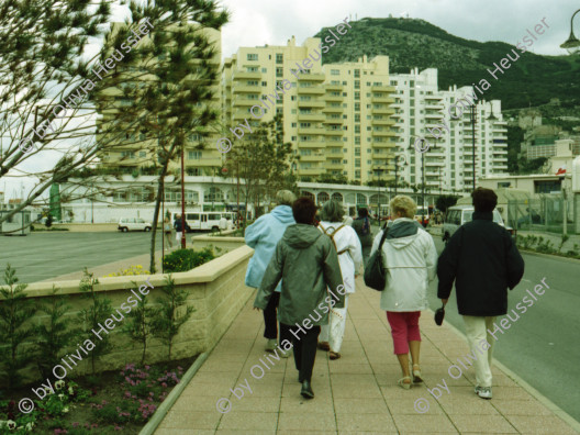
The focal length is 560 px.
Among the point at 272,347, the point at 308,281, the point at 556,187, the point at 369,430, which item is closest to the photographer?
the point at 369,430

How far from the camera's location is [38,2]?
449cm

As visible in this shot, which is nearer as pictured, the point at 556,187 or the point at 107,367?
the point at 107,367

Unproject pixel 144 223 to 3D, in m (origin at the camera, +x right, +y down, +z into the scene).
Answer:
(-16.06, 0.67, 61.50)

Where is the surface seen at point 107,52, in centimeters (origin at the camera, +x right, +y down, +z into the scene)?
(-151, -137, 461)

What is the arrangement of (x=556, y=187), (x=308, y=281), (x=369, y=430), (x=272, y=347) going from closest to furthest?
(x=369, y=430), (x=308, y=281), (x=272, y=347), (x=556, y=187)

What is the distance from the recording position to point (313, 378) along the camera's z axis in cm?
560

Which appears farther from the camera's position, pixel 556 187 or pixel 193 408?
pixel 556 187

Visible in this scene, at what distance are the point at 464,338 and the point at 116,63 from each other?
18.0ft

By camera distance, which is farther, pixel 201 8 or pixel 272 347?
pixel 272 347

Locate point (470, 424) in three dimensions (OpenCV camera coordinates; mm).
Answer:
(1400, 1604, 4339)

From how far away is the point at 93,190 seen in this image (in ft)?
16.0

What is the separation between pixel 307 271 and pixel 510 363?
9.94 ft

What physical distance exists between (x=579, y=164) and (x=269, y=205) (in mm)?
27170

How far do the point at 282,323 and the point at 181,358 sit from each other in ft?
5.40

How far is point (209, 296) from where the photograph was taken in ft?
21.1

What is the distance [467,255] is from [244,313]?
528 cm

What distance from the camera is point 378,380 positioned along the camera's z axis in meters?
5.52

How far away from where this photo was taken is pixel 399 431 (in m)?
4.22

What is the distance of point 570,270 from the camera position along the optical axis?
53.3ft

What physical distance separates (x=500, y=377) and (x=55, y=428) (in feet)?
13.5

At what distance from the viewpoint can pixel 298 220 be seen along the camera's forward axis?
17.5ft

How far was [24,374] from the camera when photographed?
200 inches
